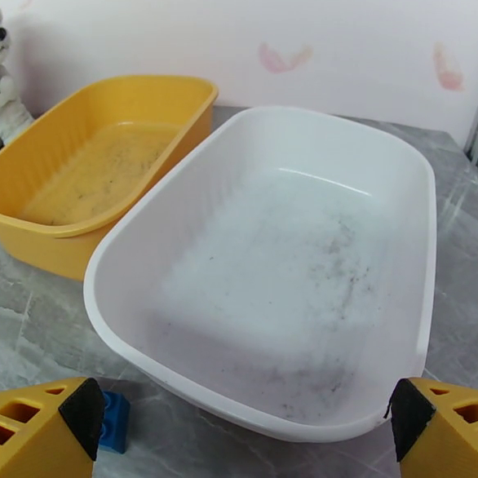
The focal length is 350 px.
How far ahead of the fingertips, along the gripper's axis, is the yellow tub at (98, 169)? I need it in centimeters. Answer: About 25.2 centimeters, forward only.
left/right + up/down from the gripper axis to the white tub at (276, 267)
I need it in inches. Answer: You'd move 0.8 inches to the right and 1.8 inches down.
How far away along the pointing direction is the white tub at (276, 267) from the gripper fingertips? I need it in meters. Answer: That'd be 0.143 meters.
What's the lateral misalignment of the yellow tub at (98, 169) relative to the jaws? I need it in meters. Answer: 0.147 meters to the left, approximately.
